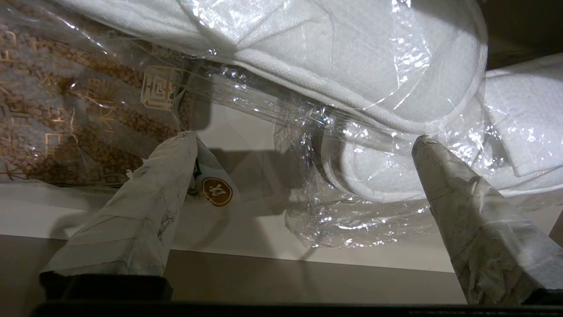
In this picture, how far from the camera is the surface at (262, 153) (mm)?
212 mm or so.
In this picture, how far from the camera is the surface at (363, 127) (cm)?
18.1 cm, roughly.
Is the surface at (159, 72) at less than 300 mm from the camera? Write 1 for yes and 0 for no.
1
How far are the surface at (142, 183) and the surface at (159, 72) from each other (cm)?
Around 8.1 cm.
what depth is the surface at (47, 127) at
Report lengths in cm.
Estimated at 13.9 cm.
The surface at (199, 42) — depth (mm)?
Maybe 119 mm.
